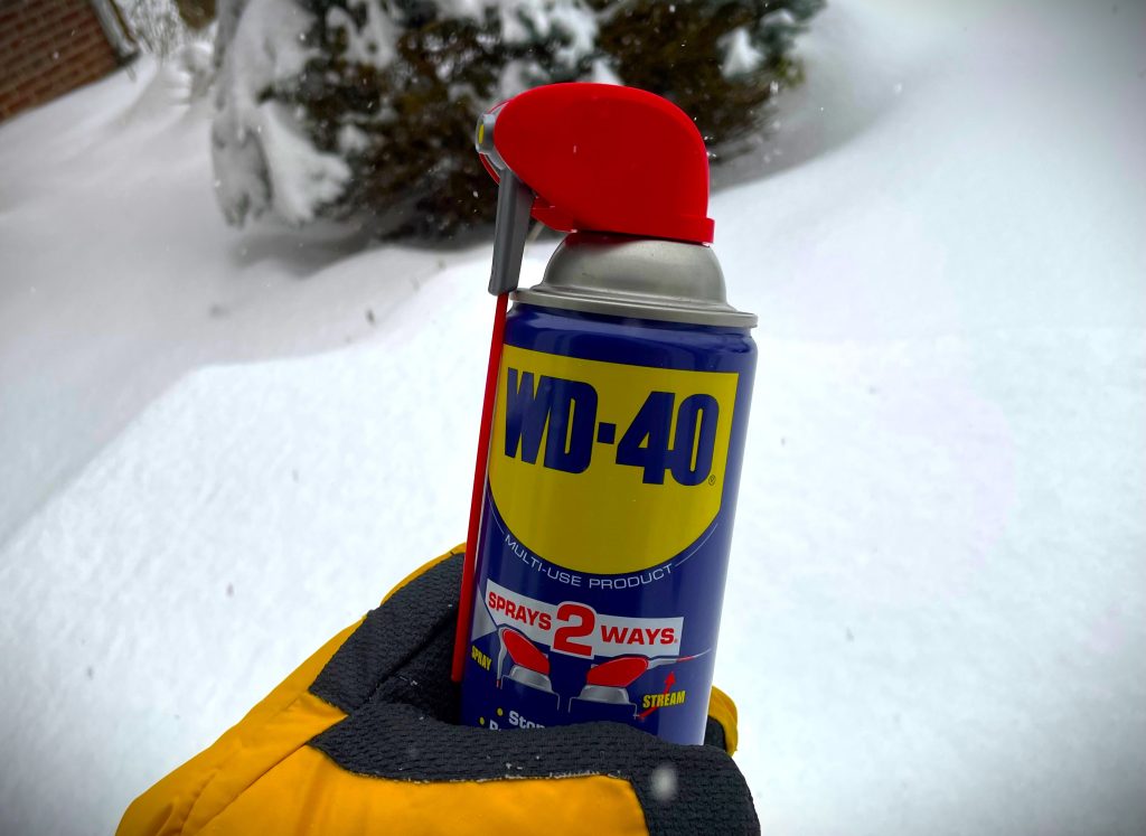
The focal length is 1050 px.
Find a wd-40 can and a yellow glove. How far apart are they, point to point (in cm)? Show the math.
Wd-40 can: at (604, 423), depth ≈ 25.3 cm
Yellow glove: at (433, 762), depth ≈ 24.8 cm
Difference in the image plane ≈ 9.0 cm
Depth difference = 25.3 - 24.8 = 0.5 cm
Total distance = √(difference in the image plane² + depth difference²) = √(9.0² + 0.5²) = 9.0 cm
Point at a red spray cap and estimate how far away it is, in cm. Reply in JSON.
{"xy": [606, 159], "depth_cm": 26.0}
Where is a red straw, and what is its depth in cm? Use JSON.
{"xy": [478, 497], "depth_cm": 29.0}
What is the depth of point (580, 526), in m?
0.257
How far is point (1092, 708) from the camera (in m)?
0.392
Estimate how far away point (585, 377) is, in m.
0.252
